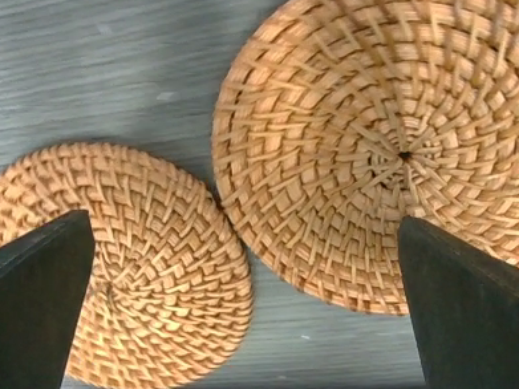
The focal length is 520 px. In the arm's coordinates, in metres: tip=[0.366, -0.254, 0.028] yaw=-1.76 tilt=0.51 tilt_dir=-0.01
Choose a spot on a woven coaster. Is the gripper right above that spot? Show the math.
Woven coaster: at (417, 86)
Going straight down, the gripper lands at: (246, 212)
Error right in the image ~ 0.044 m
Error up in the image ~ 0.040 m
Image right, in the arm's axes = (cos(yaw), sin(yaw)) = (cos(-1.76), sin(-1.76)) = (-0.188, -0.982)
Image up, in the arm's axes = (-sin(yaw), cos(yaw)) = (0.982, -0.188)
Move = error right * image right + error up * image up = 0.044 * (-0.188, -0.982) + 0.040 * (0.982, -0.188) = (0.031, -0.051) m
Target = tip + move = (0.366, -0.254) + (0.031, -0.051) = (0.397, -0.305) m
Distance to move = sqrt(0.031**2 + (-0.051)**2) = 0.060 m
Lined up (within 0.02 m)? 0.060 >= 0.02, so no
